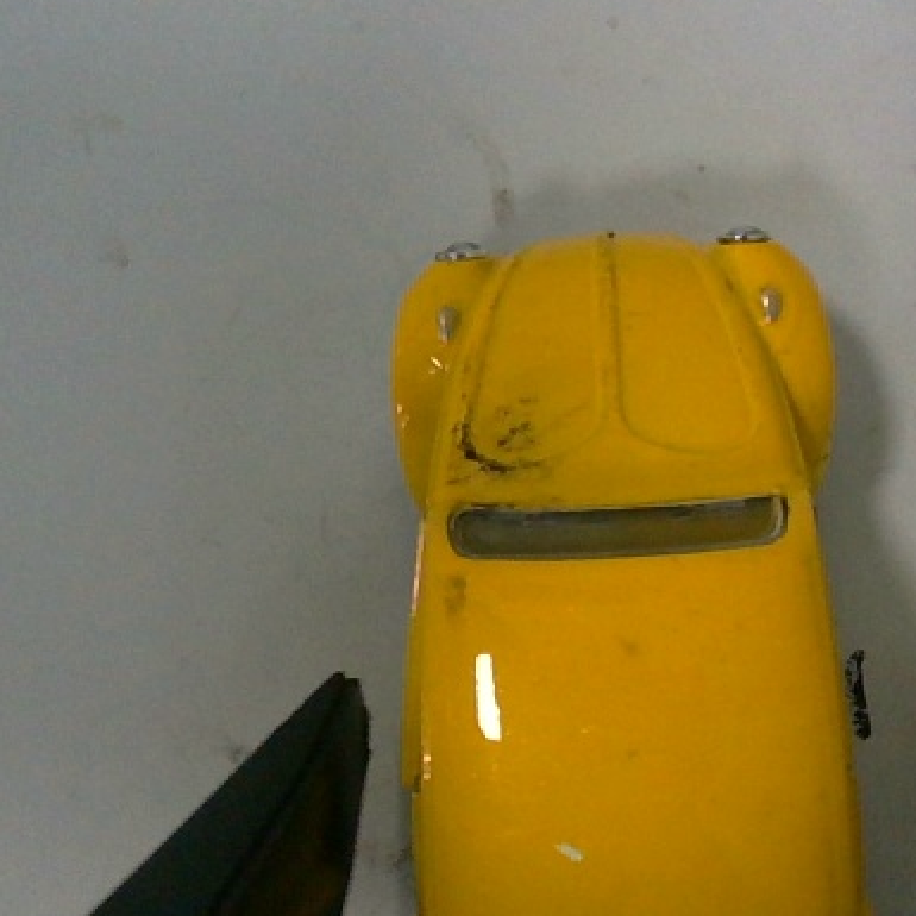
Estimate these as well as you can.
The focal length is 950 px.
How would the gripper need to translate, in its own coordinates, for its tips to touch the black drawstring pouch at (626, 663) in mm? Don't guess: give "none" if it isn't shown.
none
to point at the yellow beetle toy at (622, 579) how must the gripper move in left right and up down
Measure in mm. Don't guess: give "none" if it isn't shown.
2 mm to the left; 19 mm up
